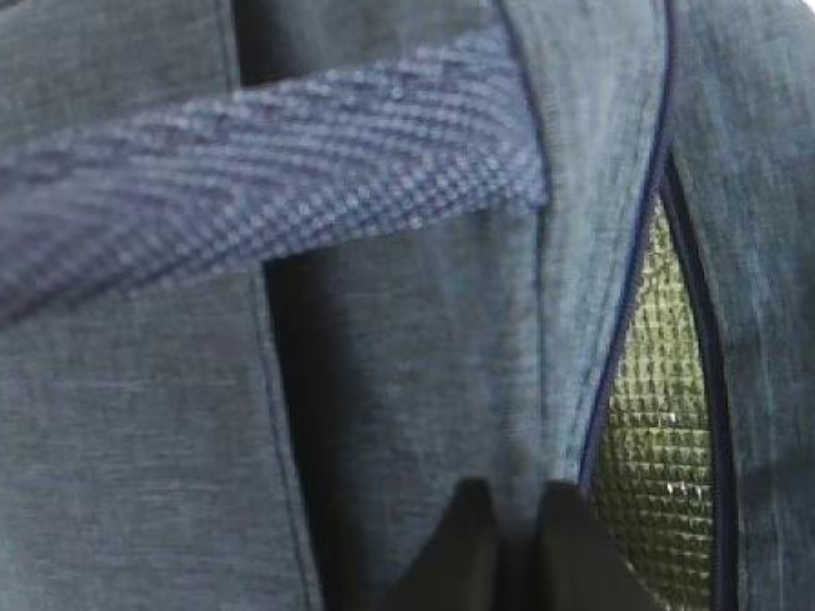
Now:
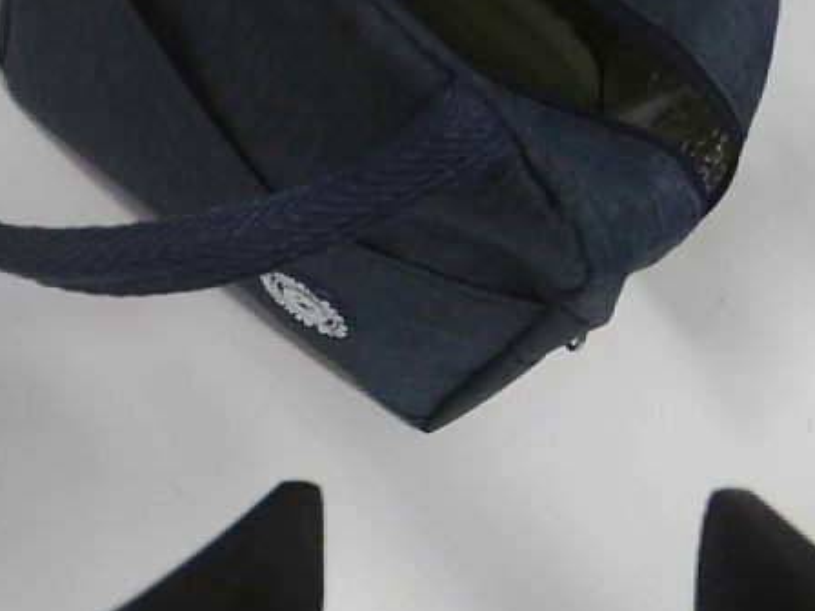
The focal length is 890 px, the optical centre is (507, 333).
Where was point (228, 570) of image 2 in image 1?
on the gripper
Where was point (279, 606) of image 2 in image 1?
on the gripper
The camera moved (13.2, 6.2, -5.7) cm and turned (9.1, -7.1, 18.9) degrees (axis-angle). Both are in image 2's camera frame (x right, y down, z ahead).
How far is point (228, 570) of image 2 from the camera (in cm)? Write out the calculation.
Match in image 1: it moves with the camera, so can't triangulate
Depth by eye ≈ 9.0 cm
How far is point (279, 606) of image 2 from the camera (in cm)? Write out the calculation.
Match in image 1: it moves with the camera, so can't triangulate
Depth by eye ≈ 9.9 cm
